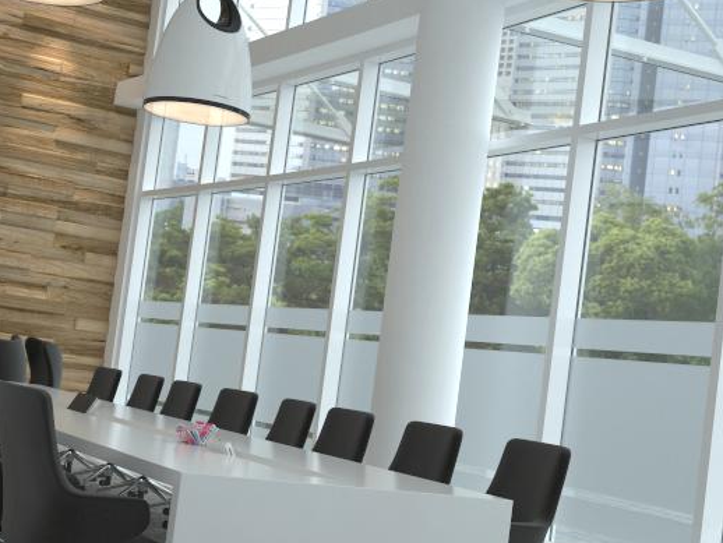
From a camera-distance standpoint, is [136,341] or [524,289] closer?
[524,289]

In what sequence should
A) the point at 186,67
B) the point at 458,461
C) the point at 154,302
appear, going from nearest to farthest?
1. the point at 186,67
2. the point at 458,461
3. the point at 154,302

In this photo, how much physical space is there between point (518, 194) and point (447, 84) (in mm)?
1079

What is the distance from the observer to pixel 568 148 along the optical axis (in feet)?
31.5

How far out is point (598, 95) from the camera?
936 centimetres

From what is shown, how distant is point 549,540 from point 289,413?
7.80 feet

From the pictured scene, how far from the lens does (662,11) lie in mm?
8950

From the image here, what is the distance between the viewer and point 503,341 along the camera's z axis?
32.5 ft

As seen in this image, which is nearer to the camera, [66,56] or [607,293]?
[607,293]

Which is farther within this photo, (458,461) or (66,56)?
(66,56)

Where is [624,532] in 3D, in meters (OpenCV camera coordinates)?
(1.75, 1.75, 8.45)

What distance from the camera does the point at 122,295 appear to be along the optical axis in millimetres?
15715

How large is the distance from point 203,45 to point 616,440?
4237mm

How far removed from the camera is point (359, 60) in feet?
39.8

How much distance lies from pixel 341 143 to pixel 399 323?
3.42 metres

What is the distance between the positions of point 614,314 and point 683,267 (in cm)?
68

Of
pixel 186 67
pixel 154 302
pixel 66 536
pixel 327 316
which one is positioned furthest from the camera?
pixel 154 302

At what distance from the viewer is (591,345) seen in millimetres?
9034

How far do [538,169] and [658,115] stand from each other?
1.45 metres

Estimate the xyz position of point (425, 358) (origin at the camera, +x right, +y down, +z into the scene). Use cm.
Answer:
(48, 66, 947)

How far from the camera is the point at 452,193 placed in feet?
31.5

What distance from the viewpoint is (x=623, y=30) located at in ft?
30.5

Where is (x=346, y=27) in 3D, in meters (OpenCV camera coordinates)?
(-0.15, -2.28, 11.65)
